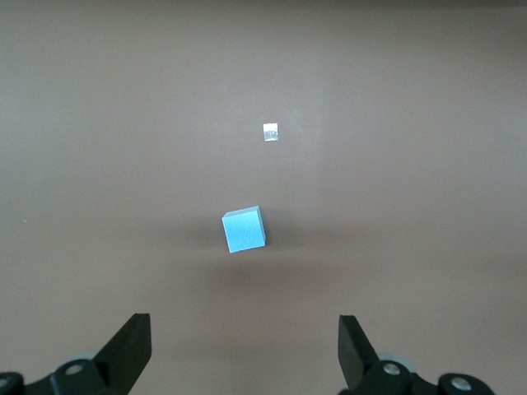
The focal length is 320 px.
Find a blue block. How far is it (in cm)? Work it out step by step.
Position in the image: (242, 224)
Edges: (240, 210), (248, 249)
Size in the image = sqrt((248 - 240)**2 + (249 - 210)**2) = 40 px
True size ~ 6.6 cm
Distance = focal length * true size / size in the image = 320 * 6.6 / 40 = 52.8 cm
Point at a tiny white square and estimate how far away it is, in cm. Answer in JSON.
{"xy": [269, 127], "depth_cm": 55.6}
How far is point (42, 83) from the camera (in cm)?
54.4
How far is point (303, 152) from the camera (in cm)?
56.1
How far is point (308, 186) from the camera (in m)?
0.570
